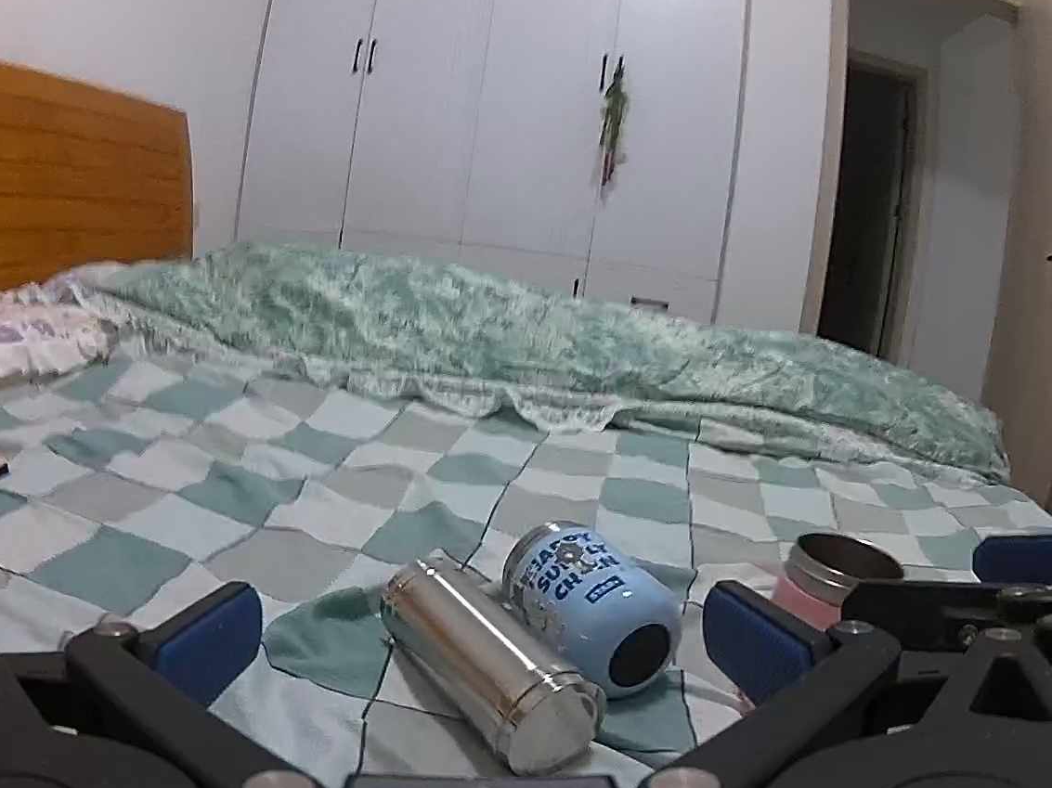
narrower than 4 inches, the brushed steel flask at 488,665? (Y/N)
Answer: Y
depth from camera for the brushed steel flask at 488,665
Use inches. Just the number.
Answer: 13.5
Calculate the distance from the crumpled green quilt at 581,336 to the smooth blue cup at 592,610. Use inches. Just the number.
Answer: 32.2
